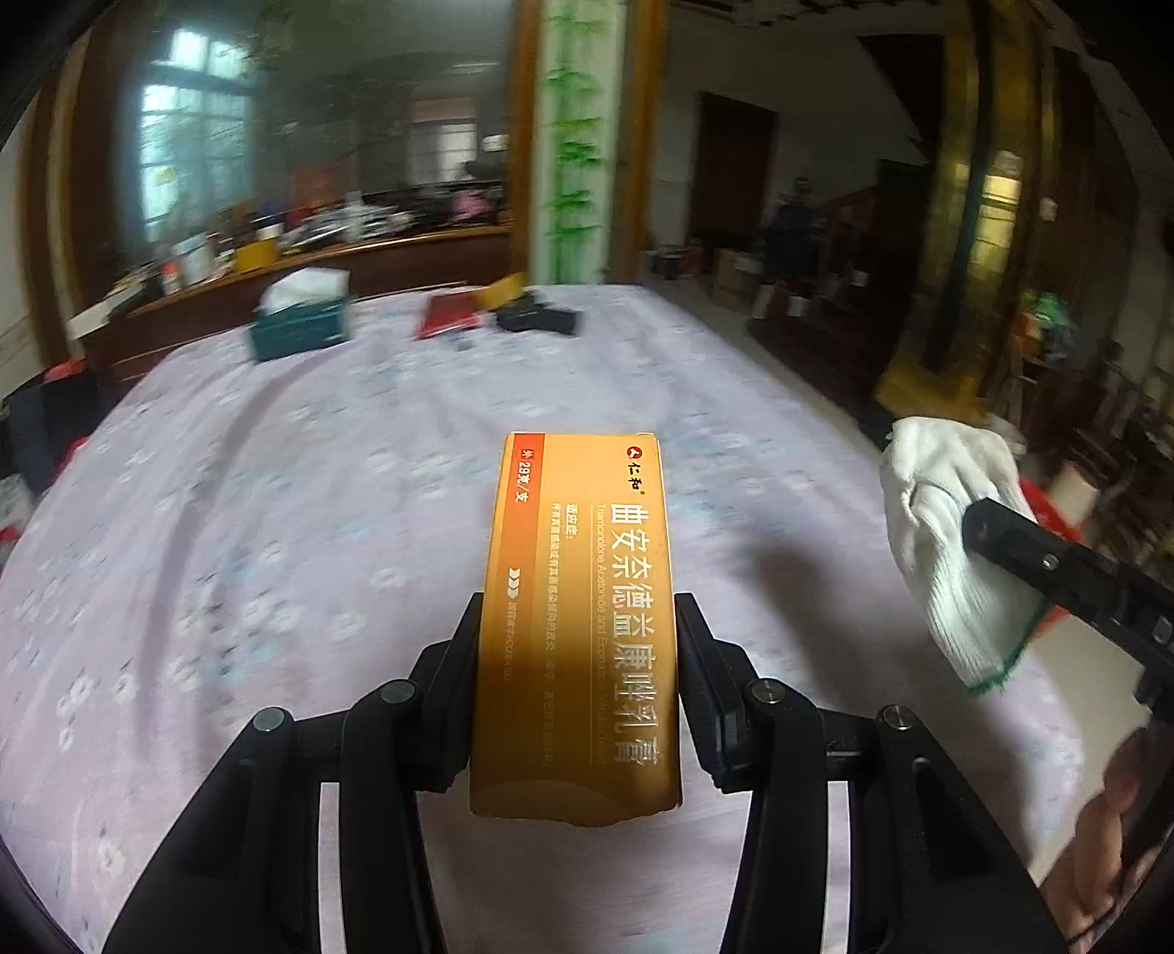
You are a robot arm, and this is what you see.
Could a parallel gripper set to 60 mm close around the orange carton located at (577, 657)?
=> yep
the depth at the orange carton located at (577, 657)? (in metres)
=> 0.094 m
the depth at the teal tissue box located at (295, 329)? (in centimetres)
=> 46.6 cm
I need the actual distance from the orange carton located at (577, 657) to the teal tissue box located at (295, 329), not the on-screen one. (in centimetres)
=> 57.5 cm
